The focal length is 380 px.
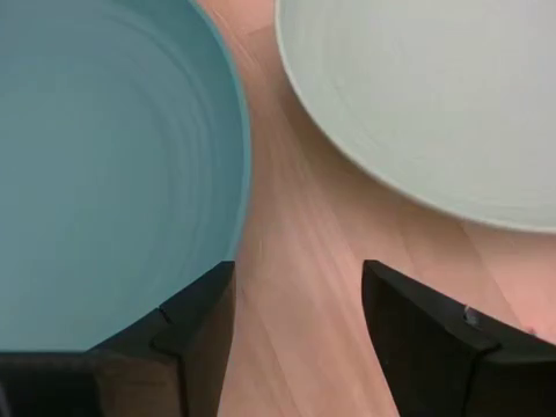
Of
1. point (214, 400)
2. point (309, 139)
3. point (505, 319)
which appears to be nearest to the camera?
point (214, 400)

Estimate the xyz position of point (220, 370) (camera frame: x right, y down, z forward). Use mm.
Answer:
(-13, 37, 87)

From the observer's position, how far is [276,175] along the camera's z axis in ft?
0.54

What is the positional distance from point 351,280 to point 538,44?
13.8 centimetres

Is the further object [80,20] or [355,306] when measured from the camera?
[80,20]

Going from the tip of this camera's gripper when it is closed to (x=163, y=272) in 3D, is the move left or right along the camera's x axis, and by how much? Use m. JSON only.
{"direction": "left", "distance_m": 0.052}

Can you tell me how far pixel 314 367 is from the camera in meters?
0.14

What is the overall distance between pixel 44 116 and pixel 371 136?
152 mm

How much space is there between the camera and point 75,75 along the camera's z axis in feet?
0.59

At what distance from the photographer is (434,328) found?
0.07 metres

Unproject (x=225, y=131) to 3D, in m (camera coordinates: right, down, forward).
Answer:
(-0.022, -0.032, 0.160)

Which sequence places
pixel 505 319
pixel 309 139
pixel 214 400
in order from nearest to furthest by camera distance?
1. pixel 214 400
2. pixel 505 319
3. pixel 309 139

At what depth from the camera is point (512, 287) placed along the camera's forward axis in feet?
0.48

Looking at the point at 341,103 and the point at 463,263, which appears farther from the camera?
the point at 341,103

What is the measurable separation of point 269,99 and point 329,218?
6.3 cm

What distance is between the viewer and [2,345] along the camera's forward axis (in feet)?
0.48

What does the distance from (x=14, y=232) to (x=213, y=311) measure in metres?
0.13

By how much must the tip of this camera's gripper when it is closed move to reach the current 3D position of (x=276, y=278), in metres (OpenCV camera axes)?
(-0.006, 0.009, 0.044)

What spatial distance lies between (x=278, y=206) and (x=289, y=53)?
0.07 metres

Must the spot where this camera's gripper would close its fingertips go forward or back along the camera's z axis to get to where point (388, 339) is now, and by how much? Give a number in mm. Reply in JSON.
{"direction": "back", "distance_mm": 19}

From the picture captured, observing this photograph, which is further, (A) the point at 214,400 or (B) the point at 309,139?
(B) the point at 309,139

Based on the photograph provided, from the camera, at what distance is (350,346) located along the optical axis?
14.4 cm

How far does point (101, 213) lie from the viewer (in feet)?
0.53

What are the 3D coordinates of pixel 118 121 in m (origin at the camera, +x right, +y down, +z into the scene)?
(-0.074, -0.041, 0.173)

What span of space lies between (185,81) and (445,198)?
0.400 feet

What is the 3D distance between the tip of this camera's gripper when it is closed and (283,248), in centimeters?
4.7

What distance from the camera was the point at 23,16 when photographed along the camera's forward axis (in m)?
0.19
